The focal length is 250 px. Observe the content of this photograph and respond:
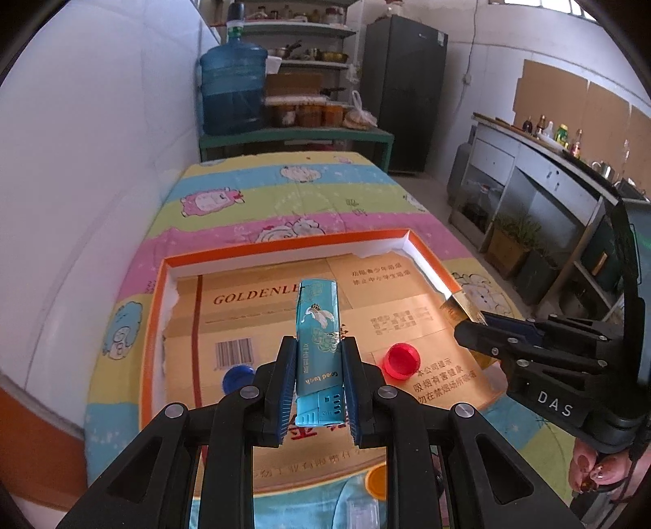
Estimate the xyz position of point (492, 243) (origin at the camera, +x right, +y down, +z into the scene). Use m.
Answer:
(0.949, -0.196, 1.154)

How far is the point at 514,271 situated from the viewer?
3.452ft

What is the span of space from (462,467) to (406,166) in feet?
7.817

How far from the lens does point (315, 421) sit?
10.2 centimetres

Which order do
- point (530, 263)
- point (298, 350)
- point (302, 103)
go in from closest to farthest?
point (298, 350), point (302, 103), point (530, 263)

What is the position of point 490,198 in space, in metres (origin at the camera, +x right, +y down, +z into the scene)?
(1.021, -0.484, 1.214)

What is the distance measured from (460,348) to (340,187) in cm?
36.7

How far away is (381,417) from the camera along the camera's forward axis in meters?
0.072

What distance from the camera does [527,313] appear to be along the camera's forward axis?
94.6cm

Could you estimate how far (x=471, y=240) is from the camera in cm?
133.6

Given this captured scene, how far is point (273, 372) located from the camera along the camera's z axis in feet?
0.299

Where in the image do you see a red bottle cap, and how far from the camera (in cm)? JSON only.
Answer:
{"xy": [402, 360], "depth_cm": 20.0}

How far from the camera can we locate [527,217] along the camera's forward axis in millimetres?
1085

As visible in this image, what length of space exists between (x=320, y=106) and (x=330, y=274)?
36.68 inches

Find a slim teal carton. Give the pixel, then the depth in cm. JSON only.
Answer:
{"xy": [317, 346], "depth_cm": 12.1}

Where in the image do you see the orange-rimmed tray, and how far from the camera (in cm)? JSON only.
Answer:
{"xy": [281, 244], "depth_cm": 27.1}

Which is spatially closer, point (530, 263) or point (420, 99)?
point (530, 263)

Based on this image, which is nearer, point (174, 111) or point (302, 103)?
point (174, 111)

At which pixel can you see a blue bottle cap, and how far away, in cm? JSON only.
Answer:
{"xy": [236, 377], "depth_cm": 17.0}

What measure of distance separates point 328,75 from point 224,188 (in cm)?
201.2

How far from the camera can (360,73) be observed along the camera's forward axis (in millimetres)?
1502
